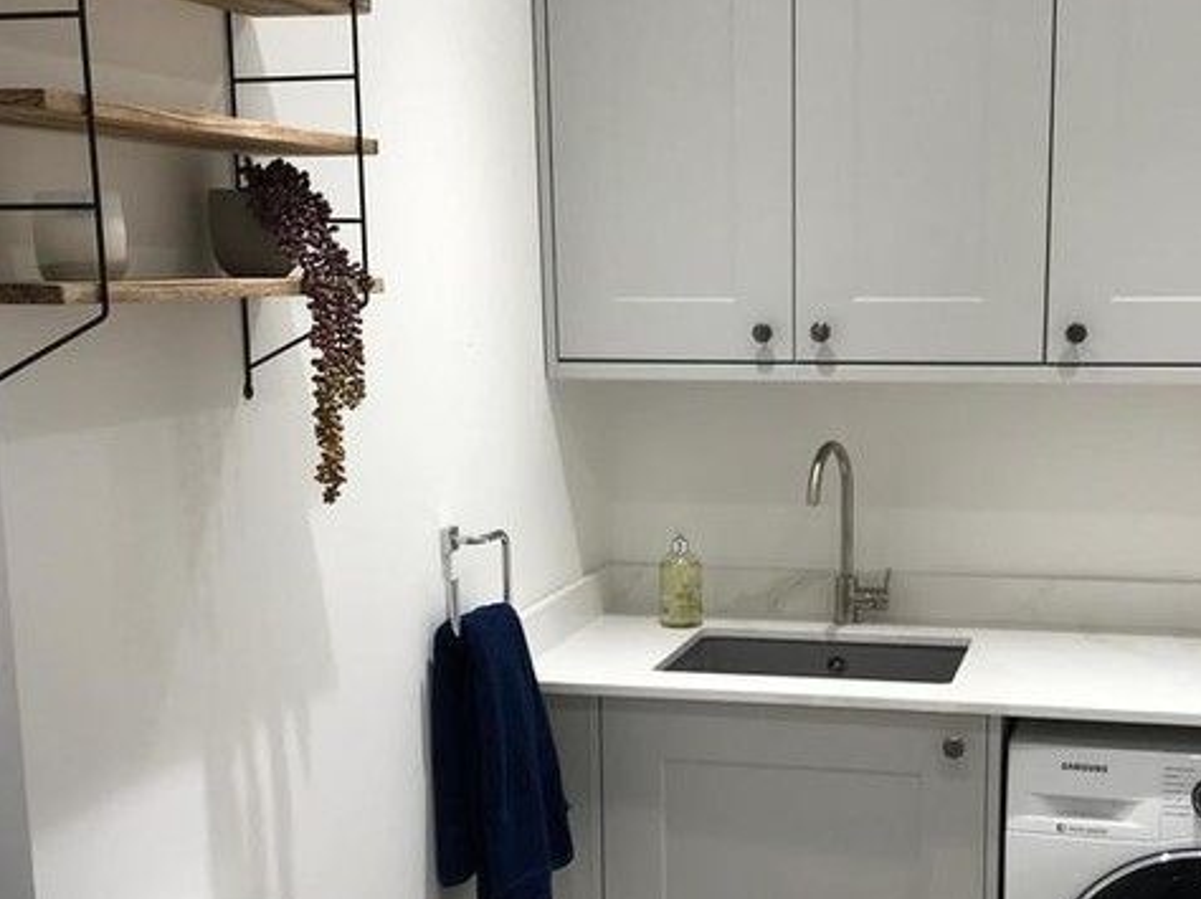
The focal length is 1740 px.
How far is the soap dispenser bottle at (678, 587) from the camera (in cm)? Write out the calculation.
Endpoints: (679, 534), (682, 629)
True size ≈ 18.2 cm
Size in pixels = sqrt((682 - 679)^2 + (629 - 534)^2) = 95 px
Distance = focal length * true size / size in pixels = 1740 * 18.2 / 95 = 333.3 cm
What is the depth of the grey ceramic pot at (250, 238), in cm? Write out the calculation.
Endpoints: (212, 188), (272, 279)
True size ≈ 11.8 cm
Size in pixels = sqrt((272 - 212)^2 + (279 - 188)^2) = 109 px
Distance = focal length * true size / size in pixels = 1740 * 11.8 / 109 = 188.4 cm
